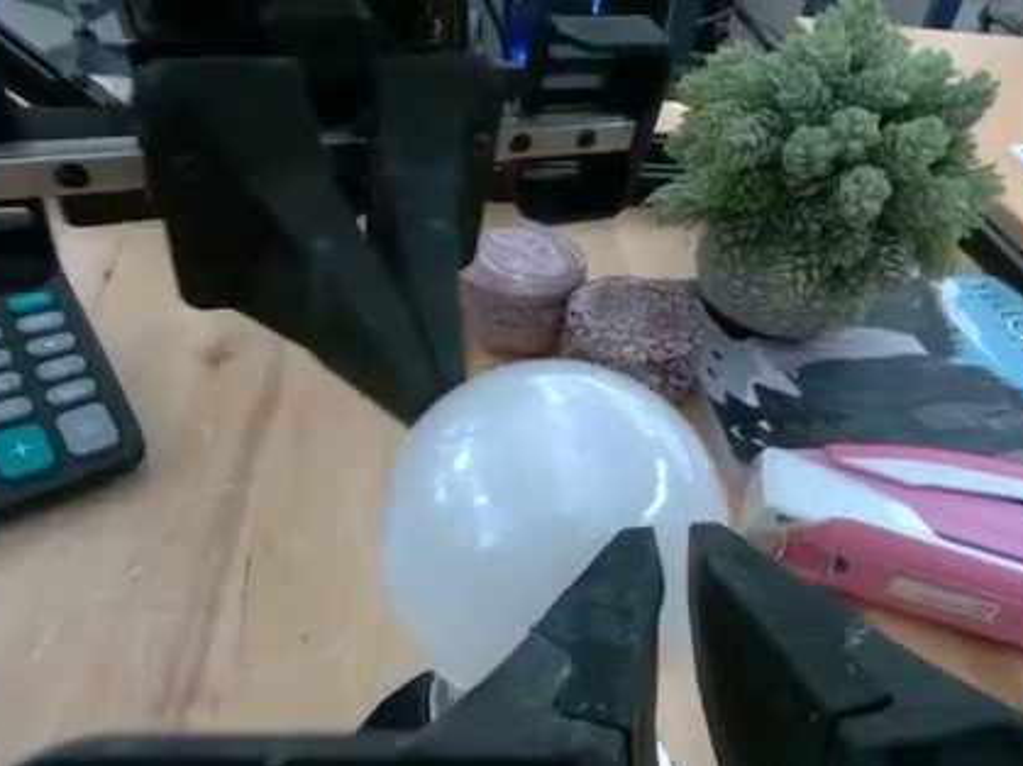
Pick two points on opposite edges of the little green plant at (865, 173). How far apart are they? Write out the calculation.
Real size: about 13.2 cm
Endpoints: (704, 68), (960, 235)
Apparent size = sqrt((960 - 704)^2 + (235 - 68)^2) = 306 px
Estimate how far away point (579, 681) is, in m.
0.065
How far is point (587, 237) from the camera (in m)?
0.477
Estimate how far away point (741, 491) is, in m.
0.325
